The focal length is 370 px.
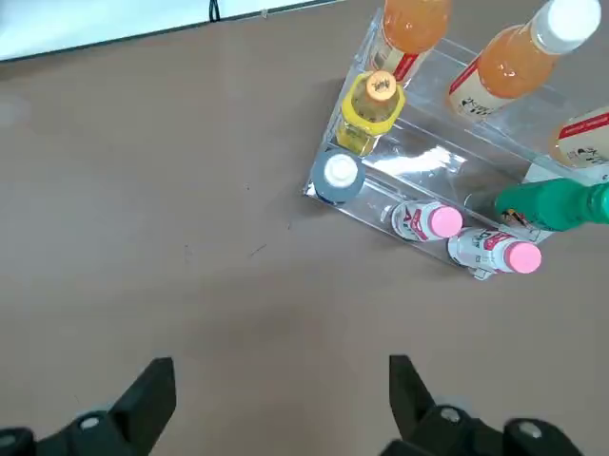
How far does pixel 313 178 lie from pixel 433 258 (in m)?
0.31

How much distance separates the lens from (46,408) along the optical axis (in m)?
0.70

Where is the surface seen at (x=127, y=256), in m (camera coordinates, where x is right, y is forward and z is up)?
(-0.330, 0.678, -0.051)

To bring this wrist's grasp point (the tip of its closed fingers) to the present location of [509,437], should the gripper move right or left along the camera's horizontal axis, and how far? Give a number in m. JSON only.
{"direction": "right", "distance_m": 0.059}

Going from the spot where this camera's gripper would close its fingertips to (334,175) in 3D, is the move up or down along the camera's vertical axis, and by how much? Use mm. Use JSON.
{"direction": "up", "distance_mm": 119}

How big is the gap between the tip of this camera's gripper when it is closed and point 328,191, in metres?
0.33

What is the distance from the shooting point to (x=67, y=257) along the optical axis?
0.68 m

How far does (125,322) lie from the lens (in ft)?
2.24

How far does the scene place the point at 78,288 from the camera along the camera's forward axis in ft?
2.24

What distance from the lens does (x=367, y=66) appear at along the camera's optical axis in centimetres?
45.5

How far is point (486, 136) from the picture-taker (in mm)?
463

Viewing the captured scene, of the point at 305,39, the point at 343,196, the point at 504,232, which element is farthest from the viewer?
the point at 305,39

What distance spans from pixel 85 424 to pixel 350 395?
649 millimetres

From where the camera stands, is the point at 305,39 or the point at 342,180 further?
the point at 305,39

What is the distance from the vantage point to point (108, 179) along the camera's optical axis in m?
0.67

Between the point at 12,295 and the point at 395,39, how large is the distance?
0.78 meters

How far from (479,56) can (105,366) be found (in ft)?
2.53

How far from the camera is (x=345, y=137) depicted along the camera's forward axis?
0.51 metres

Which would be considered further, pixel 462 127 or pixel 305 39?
pixel 305 39

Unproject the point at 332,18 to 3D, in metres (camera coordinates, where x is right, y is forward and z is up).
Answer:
(0.047, 0.643, 0.372)

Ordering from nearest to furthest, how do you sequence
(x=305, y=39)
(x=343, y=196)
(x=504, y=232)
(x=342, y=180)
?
1. (x=342, y=180)
2. (x=343, y=196)
3. (x=504, y=232)
4. (x=305, y=39)

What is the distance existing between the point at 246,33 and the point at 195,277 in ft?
1.47

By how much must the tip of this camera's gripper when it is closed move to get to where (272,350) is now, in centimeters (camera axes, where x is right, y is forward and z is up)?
(-5.2, 52.1, -16.7)

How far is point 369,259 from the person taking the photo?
0.66 m

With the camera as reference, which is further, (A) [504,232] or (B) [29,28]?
(B) [29,28]

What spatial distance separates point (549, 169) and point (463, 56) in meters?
0.18

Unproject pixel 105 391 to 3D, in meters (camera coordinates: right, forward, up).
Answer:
(-0.379, 0.691, -0.308)
